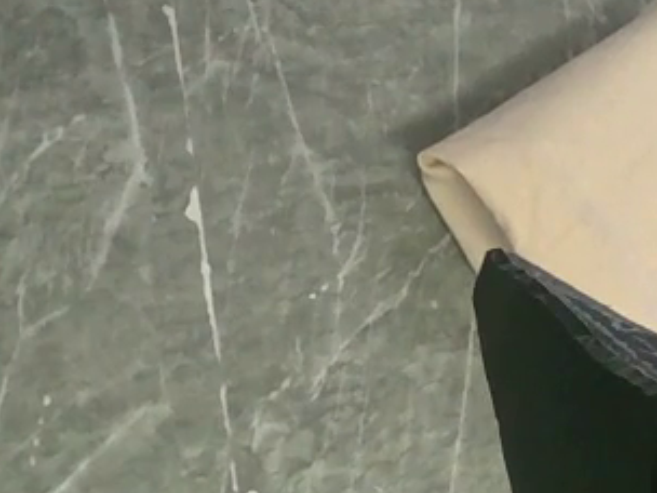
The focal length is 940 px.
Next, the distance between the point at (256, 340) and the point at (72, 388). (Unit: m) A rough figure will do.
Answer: 0.11 meters
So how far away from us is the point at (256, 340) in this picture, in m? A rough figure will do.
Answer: 0.55 meters
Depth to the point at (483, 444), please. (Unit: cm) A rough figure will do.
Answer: 63 centimeters
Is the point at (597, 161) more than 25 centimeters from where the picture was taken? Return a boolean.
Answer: true
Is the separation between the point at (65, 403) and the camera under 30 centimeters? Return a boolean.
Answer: false
